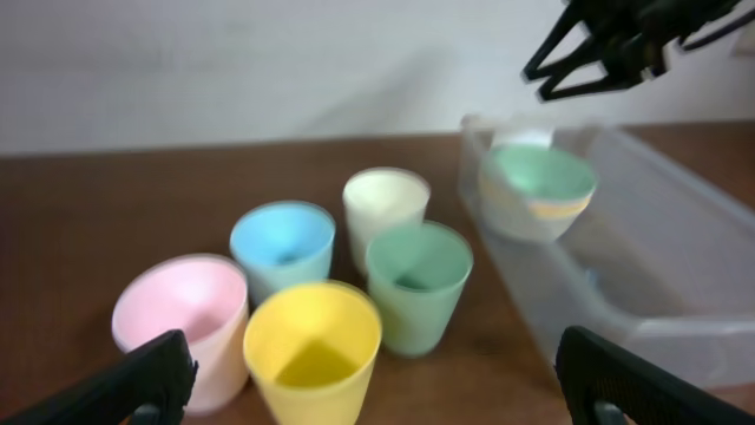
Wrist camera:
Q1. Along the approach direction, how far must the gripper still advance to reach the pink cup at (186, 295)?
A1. 5.7 in

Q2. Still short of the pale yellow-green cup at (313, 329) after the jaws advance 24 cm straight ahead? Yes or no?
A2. no

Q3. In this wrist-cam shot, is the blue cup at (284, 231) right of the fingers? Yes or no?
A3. no

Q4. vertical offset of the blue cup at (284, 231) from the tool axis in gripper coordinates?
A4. down by 3.3 in

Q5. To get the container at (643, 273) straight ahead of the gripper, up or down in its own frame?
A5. down

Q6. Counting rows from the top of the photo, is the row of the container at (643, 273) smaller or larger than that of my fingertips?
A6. smaller

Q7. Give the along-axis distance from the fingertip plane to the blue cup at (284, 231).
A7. 8.4 in

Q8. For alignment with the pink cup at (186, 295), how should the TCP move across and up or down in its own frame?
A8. left by 5.3 in, down by 3.8 in

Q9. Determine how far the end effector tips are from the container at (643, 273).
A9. 15.8 in

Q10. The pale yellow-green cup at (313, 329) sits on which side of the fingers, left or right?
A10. left

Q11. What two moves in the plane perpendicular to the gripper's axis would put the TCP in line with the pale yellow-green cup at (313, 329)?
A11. left by 1.8 in, down by 4.5 in

